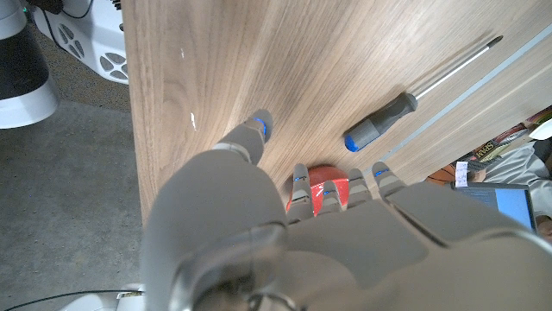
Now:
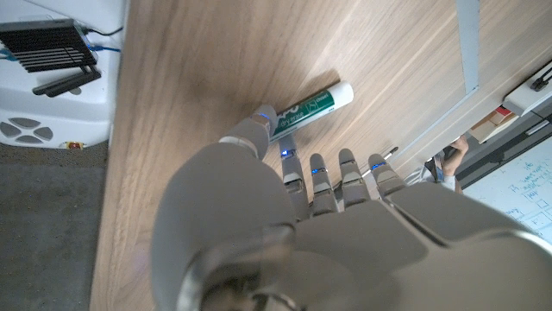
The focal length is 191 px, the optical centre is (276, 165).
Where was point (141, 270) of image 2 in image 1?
[175, 152]
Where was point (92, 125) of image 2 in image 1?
hidden
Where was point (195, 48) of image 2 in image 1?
out of view
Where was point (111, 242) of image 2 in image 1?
[140, 84]
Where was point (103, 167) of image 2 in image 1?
hidden
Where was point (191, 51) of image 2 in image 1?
out of view
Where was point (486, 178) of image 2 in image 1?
out of view
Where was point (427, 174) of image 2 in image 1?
[537, 164]
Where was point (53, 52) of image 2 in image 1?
out of view
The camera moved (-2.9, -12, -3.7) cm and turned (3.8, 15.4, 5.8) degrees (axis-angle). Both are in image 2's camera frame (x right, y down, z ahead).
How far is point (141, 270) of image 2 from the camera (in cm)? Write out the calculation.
Same point in image 1: (175, 152)
Lens distortion: small, but non-square pixels can throw off triangulation
Estimated depth ≈ 27.2 cm
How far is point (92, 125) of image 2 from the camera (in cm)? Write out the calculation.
Same point in image 1: hidden, so can't triangulate
Estimated depth ≈ 61.0 cm
